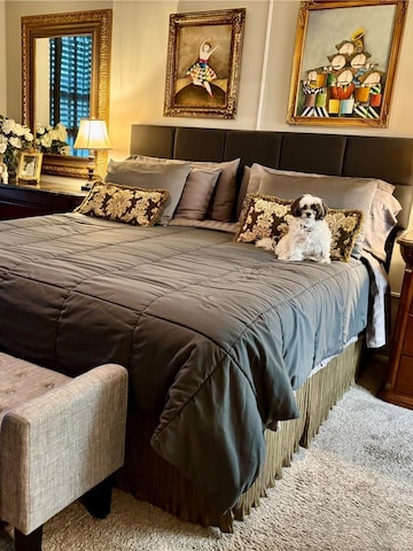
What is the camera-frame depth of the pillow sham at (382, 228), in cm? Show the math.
Edges: (390, 192), (371, 254)
Actual size across the view ≈ 34.9 cm
Apparent size = √((390 − 371)² + (254 − 192)²) = 65 px
Focal length ≈ 530 px
Depth = focal length × actual size ÷ apparent size = 530 × 34.9 ÷ 65 = 284.6 cm
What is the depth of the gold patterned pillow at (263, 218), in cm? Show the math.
Edges: (263, 194), (252, 244)
Actual size across the view ≈ 26.6 cm
Apparent size = √((263 − 252)² + (244 − 194)²) = 51 px
Depth = focal length × actual size ÷ apparent size = 530 × 26.6 ÷ 51 = 276.4 cm
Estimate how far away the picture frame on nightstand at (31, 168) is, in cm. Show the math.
Edges: (28, 151), (28, 184)
Actual size across the view ≈ 27.6 cm
Apparent size = 184 − 151 = 33 px
Depth = focal length × actual size ÷ apparent size = 530 × 27.6 ÷ 33 = 443.3 cm
